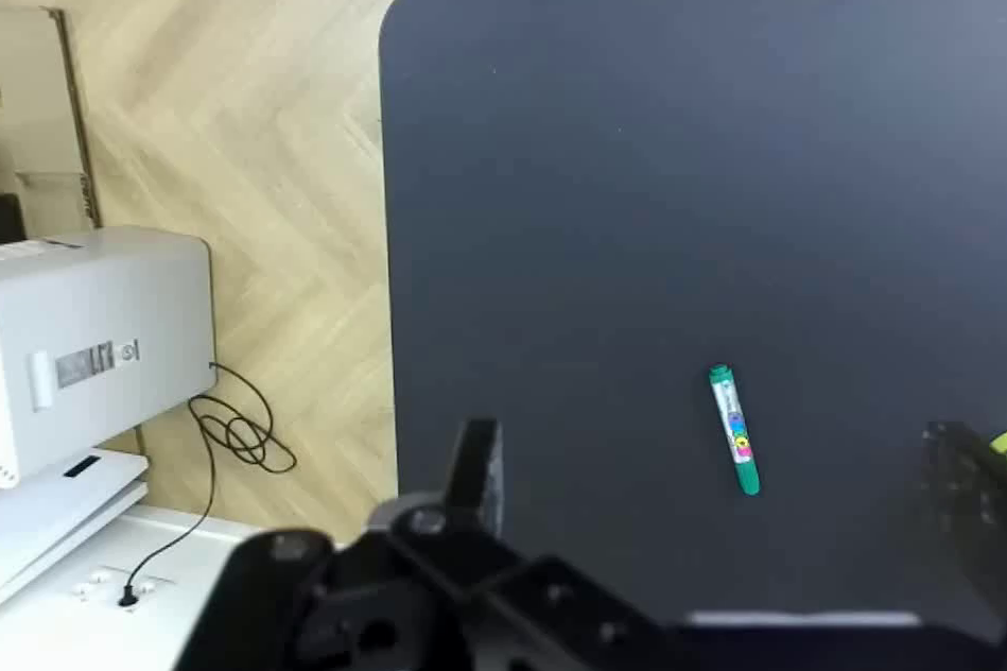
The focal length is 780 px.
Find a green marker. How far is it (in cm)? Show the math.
Pixel: (722, 378)
Endpoints: (718, 366), (752, 495)
Apparent span = √((752 - 718)² + (495 - 366)²) = 133 px
Actual span ≈ 12.0 cm
Distance from the camera = focal length × actual span / apparent span = 780 × 12.0 / 133 = 70.4 cm
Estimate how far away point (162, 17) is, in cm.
145.8
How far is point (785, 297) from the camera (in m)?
0.638
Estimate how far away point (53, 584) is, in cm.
165.1
